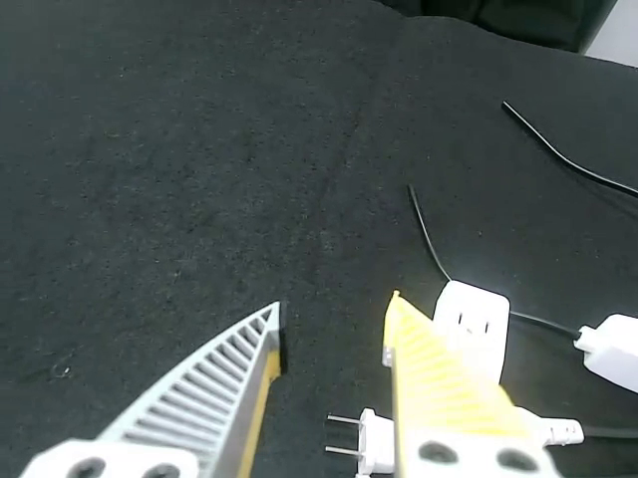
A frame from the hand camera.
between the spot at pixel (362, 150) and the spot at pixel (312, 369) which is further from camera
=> spot at pixel (362, 150)
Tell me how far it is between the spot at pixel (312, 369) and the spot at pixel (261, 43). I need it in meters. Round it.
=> 0.25
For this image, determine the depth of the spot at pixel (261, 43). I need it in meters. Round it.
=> 0.35
